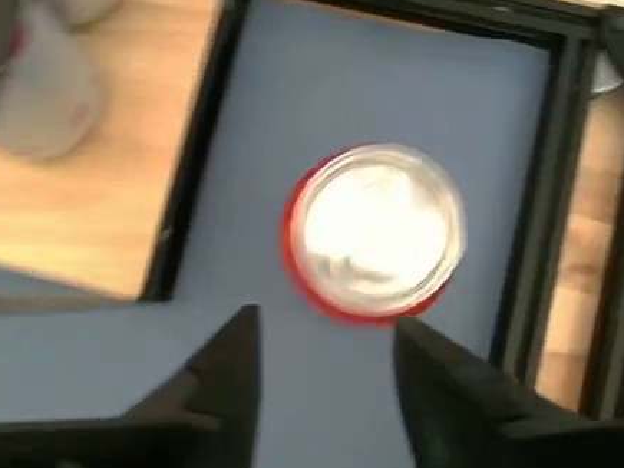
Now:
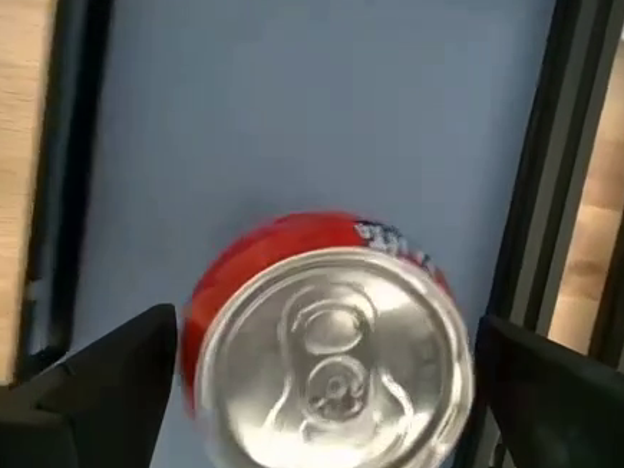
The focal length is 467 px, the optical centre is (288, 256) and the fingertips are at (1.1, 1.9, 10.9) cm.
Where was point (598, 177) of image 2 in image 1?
[591, 196]
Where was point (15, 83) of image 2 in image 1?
[173, 98]
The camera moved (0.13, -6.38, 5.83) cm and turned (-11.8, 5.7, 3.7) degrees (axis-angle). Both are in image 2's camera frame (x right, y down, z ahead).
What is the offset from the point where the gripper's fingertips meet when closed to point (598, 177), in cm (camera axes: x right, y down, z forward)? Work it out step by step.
Match in image 1: (591, 196)
Lens distortion: small
Without the rotation = (591, 196) rotated by (11.8, -5.7, -3.7) degrees = (535, 82)
Disparity in y = 82 − 177 = -95 px
Pixels from centre = 82 − 256 = -174 px
Depth = (focal length × move down − pixels from centre × move ahead) ÷ disparity = (467 × (-6.38) − (-174) × 5.83) ÷ (-95) = (-2979.46 − (-1014.42)) ÷ (-95) = -1965.04 ÷ (-95) = 20.7 cm
Right of the camera ≈ 13.9 cm
Down from the camera ≈ -3.6 cm
Offset = (right, down, depth) − fingertips = (13.9, -3.6, 20.7) − (1.1, 1.9, 10.9) = (12.8, -5.5, 9.8) cm
Is that point where the fingertips would close? no
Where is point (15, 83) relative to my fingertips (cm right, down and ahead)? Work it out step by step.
Match in image 1: (173, 98)
Lens distortion: small
Without the rotation = (173, 98) rotated by (11.8, -5.7, -3.7) degrees = (93, -16)
Disparity in y = -16 − 83 = -99 px
Pixels from centre = -16 − 256 = -272 px
Depth = (focal length × move down − pixels from centre × move ahead) ÷ disparity = (467 × (-6.38) − (-272) × 5.83) ÷ (-99) = (-2979.46 − (-1585.76)) ÷ (-99) = -1393.7 ÷ (-99) = 14.1 cm
Right of the camera = (x − centre x) × depth ÷ focal length = (15 − 288) × 14.1 ÷ 467 = -8.2 cm
Down from the camera = (y − centre y) × depth ÷ focal length = (83 − 256) × 14.1 ÷ 467 = -5.2 cm
Offset = (right, down, depth) − fingertips = (-8.2, -5.2, 14.1) − (1.1, 1.9, 10.9) = (-9.3, -7.1, 3.2) cm
Is that point where the fingertips would close? no
